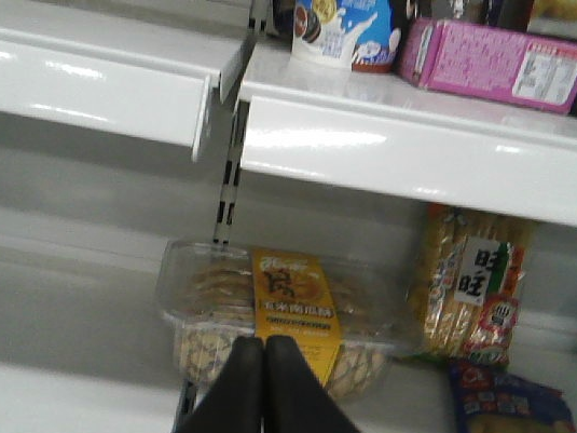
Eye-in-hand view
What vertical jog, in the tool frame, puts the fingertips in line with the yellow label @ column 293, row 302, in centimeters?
down by 15.2 cm

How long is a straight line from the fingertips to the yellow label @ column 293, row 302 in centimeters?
about 35.7 cm

